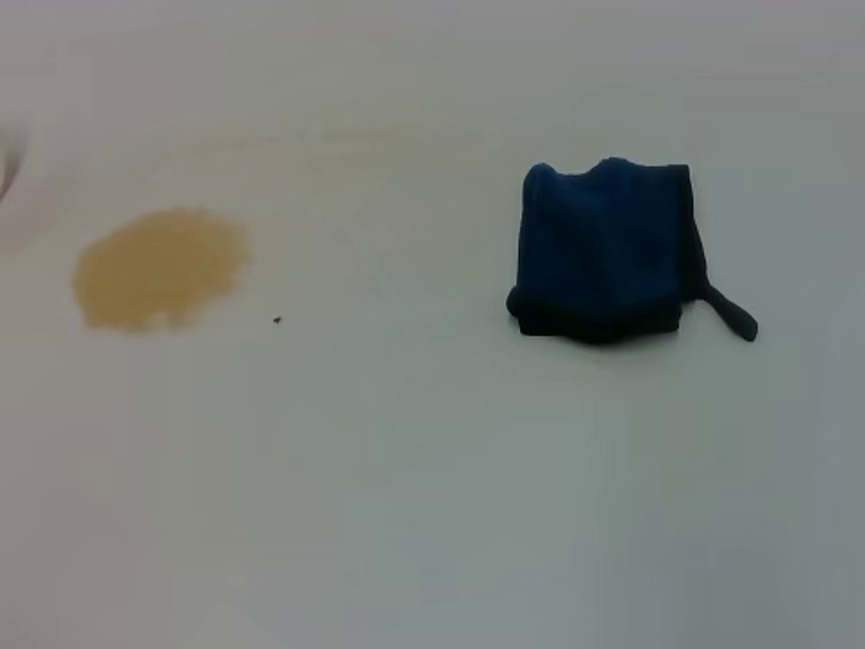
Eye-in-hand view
I'm wondering whether the stain is less wide than 40 millimetres. (Y/N)
N.
What's the depth of the rag in this frame? Answer in millimeters.
585
At what distance from the camera does the stain appear? Answer in millimeters.
616
How far do you reckon the rag at (603, 249) is from the stain at (159, 267)? Answer in millimeters.
250
